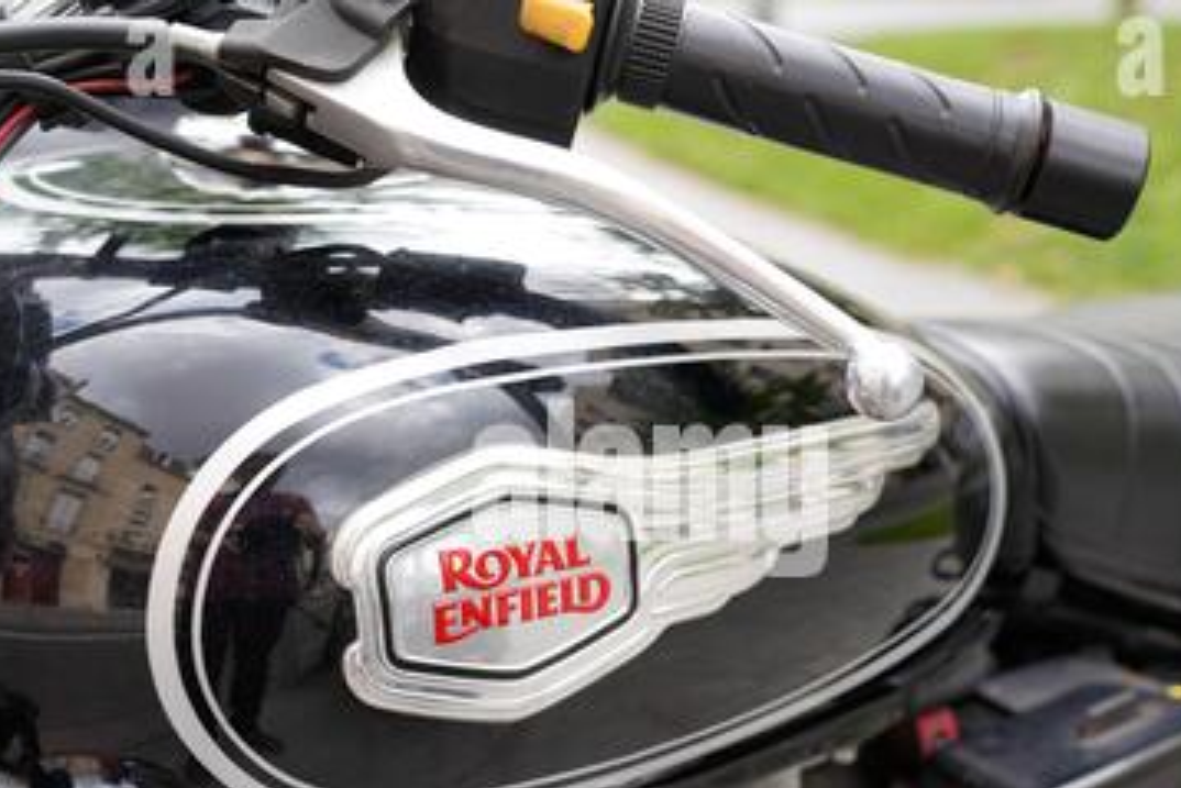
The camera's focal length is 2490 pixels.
At full length, the chrome emblem @ (585, 558) measures close to 21.0 centimeters.
